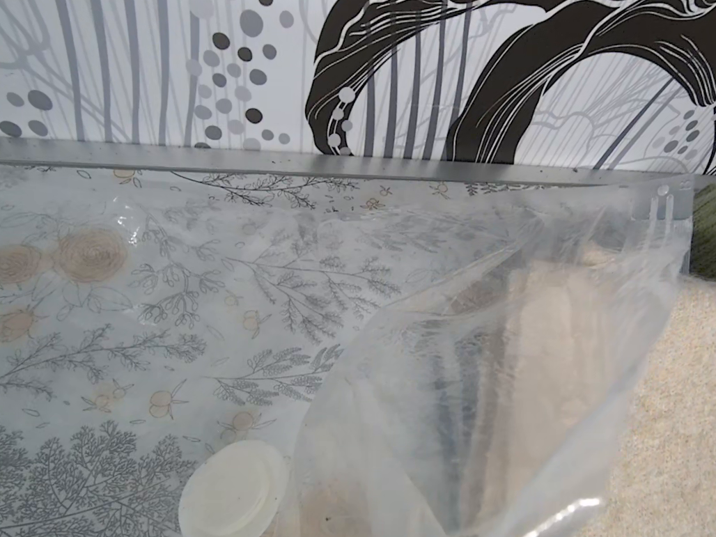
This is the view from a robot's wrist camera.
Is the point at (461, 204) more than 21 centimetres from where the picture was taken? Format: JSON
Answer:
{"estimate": true}
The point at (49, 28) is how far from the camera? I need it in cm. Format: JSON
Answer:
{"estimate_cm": 32.4}
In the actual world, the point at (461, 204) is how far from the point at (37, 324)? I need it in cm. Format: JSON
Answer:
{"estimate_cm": 30.0}
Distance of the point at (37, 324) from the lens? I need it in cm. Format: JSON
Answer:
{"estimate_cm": 29.7}
